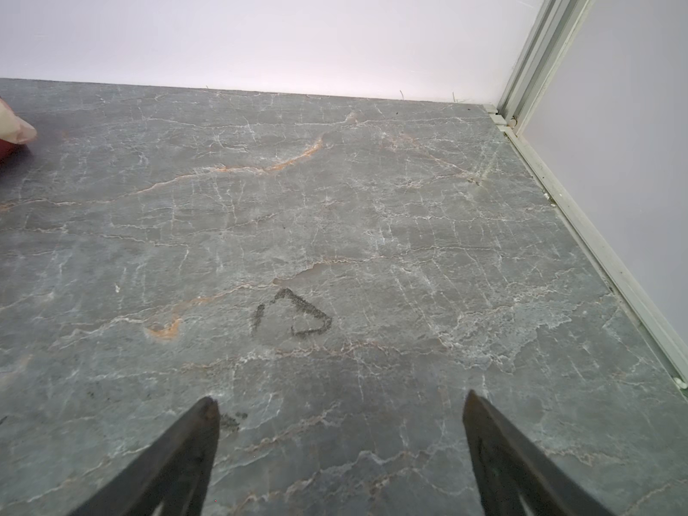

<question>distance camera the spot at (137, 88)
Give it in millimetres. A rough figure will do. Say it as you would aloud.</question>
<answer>three hundred forty-six millimetres</answer>
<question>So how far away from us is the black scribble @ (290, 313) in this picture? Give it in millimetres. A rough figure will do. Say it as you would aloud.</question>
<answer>one hundred eighty-seven millimetres</answer>
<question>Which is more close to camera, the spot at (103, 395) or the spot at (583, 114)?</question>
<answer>the spot at (103, 395)</answer>
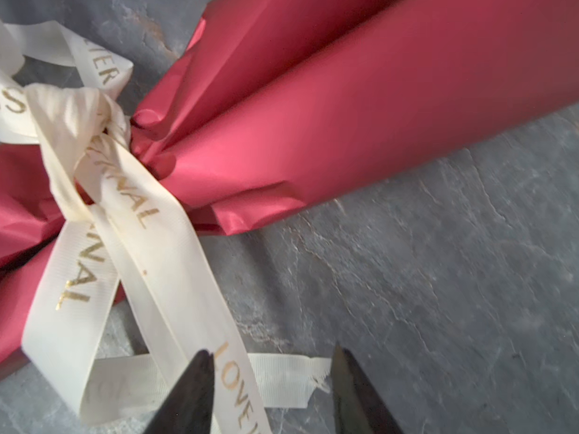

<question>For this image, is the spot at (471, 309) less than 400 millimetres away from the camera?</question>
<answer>yes</answer>
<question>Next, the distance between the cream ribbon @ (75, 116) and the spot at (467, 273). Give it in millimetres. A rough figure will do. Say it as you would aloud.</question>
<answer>two hundred thirty-four millimetres</answer>
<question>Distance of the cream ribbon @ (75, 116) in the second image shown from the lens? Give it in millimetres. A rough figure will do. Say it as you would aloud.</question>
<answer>one hundred thirteen millimetres</answer>
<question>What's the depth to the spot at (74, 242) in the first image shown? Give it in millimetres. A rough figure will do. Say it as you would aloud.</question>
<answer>two hundred six millimetres</answer>
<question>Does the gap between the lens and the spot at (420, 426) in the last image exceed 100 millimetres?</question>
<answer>yes</answer>
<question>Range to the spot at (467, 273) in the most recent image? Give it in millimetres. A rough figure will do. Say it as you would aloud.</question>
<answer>two hundred eighteen millimetres</answer>
